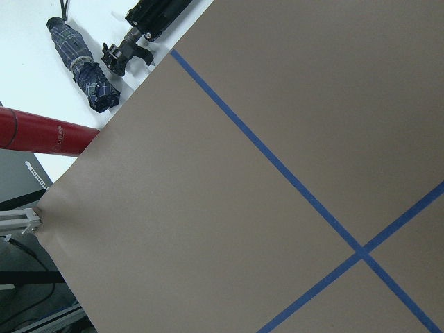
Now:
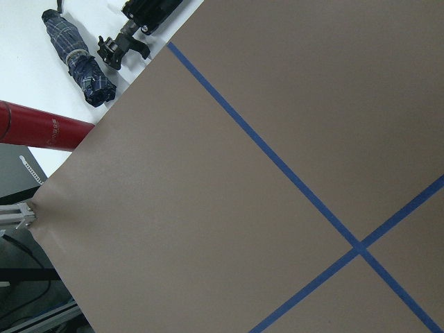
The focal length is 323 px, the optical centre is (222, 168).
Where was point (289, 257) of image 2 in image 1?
[292, 262]
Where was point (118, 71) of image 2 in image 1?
[122, 78]
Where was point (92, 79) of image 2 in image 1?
[96, 85]
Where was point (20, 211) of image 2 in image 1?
[26, 217]
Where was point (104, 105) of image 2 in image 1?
[108, 110]
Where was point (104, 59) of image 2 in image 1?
[108, 65]
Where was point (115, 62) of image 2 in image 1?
[119, 69]
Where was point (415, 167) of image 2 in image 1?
[417, 172]
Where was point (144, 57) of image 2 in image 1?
[148, 64]
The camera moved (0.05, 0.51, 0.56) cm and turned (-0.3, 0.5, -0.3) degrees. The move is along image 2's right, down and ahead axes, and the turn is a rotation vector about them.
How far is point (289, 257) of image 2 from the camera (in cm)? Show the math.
In image 1: (292, 262)
Lens distortion: small
Without the rotation = (292, 262) rotated by (0.3, -0.5, 0.3) degrees = (288, 260)
Shift in y = 260 - 257 = 3 px, too small to triangulate
Depth ≈ 42.2 cm
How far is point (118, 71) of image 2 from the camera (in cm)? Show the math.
In image 1: (122, 78)
Lens distortion: small
Without the rotation = (122, 78) rotated by (0.3, -0.5, 0.3) degrees = (119, 75)
Shift in y = 75 - 71 = 4 px, too small to triangulate
Depth ≈ 63.8 cm
